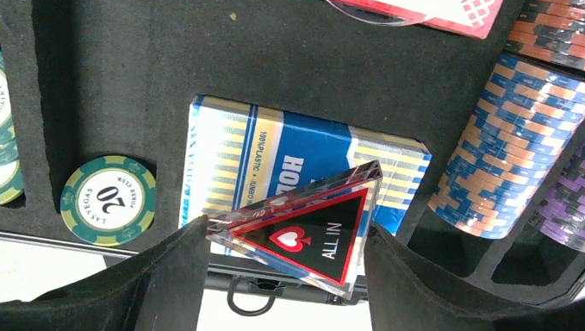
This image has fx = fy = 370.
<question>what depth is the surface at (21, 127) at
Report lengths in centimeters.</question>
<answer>14.0 centimeters</answer>
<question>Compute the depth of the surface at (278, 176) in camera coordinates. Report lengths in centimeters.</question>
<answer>14.3 centimeters</answer>
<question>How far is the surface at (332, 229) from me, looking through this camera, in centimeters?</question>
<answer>13.8 centimeters</answer>
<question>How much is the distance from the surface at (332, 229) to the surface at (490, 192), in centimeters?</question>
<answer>6.3 centimeters</answer>
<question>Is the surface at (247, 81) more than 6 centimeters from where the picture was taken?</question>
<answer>yes</answer>
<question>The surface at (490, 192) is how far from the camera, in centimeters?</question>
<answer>14.2 centimeters</answer>
